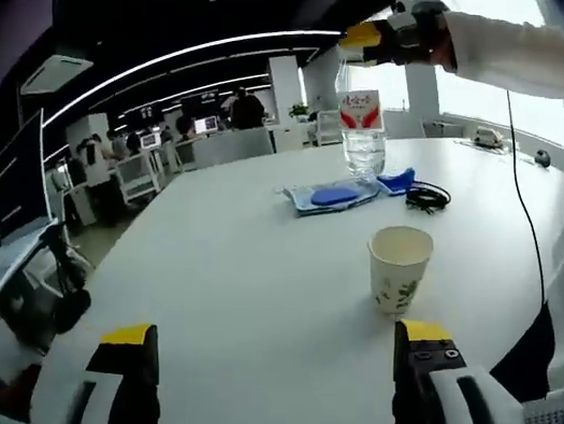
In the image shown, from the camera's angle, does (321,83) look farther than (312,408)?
Yes

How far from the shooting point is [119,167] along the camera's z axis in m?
2.253

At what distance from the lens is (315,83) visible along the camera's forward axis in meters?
5.353

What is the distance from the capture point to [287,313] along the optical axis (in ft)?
0.794

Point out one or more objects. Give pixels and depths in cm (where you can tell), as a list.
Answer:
- blue disc (332, 196): 49.8 cm
- water bottle (363, 131)
- bench (248, 271): 32.1 cm

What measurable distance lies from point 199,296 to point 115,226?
131.31 inches

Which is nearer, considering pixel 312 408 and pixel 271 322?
pixel 312 408

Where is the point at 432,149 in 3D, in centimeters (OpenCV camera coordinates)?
(75.7, -32.8, 93.1)

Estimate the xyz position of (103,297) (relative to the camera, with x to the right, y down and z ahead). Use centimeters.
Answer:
(-31.5, 14.5, 28.7)

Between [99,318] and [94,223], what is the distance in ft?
12.742

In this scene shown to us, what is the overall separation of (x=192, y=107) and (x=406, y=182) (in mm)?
3456

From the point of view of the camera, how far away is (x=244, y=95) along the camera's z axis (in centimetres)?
259.4

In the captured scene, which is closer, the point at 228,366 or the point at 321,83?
the point at 228,366

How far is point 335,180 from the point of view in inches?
24.91

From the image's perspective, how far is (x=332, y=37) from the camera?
3.914 meters

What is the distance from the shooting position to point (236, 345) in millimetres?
207

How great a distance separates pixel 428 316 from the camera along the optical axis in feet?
0.638

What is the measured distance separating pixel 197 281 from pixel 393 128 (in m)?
3.659
